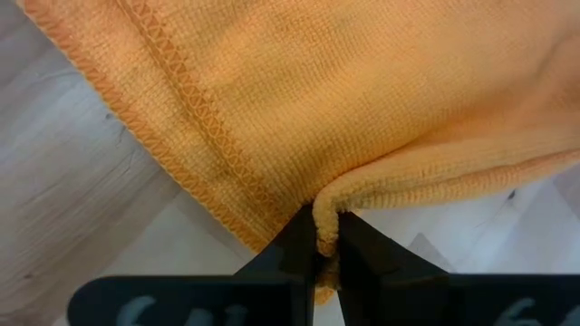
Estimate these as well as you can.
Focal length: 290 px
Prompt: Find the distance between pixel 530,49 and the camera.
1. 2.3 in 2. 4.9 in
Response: 2

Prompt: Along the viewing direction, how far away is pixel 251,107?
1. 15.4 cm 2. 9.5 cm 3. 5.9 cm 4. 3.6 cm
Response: 2

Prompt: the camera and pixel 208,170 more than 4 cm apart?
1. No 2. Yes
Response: 2

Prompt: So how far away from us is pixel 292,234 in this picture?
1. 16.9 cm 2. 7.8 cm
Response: 2

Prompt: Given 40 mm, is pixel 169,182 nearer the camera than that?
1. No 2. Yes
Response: 1

